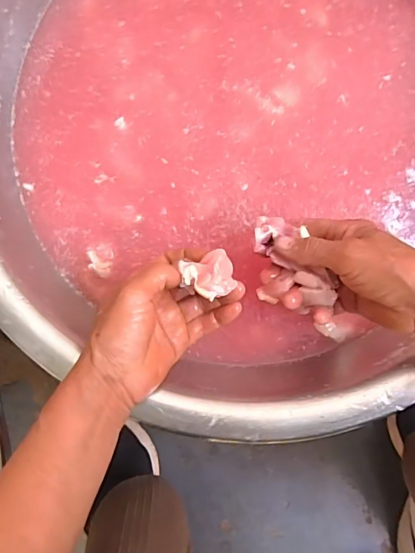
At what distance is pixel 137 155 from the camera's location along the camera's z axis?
0.405 meters

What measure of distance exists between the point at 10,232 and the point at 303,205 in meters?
0.264

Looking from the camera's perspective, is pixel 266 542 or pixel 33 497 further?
pixel 266 542

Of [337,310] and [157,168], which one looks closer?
[337,310]

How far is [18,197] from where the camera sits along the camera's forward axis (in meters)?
0.396

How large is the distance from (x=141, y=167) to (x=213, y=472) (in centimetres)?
35.3

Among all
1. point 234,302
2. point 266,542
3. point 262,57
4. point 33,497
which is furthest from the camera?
point 266,542

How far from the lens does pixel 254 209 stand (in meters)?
0.407

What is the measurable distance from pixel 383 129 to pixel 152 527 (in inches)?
15.75

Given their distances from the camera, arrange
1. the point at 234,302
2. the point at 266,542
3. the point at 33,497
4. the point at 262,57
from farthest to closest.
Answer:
the point at 266,542
the point at 262,57
the point at 234,302
the point at 33,497

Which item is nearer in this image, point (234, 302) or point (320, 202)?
point (234, 302)

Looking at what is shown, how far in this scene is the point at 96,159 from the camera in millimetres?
403

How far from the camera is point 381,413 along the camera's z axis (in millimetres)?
336

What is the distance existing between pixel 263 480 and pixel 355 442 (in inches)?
4.60

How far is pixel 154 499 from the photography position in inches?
14.34

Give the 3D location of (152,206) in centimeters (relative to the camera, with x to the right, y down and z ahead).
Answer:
(-5.2, -6.7, 40.6)

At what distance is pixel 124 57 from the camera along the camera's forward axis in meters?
0.401

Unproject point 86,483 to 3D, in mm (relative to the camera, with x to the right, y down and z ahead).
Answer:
(-79, 135, 281)

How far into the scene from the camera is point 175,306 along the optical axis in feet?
1.166

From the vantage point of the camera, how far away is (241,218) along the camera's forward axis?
16.04 inches

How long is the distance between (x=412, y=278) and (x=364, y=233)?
5.2 cm

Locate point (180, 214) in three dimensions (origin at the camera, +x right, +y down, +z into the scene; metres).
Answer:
(-0.025, -0.059, 0.407)

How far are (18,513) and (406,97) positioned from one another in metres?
0.457
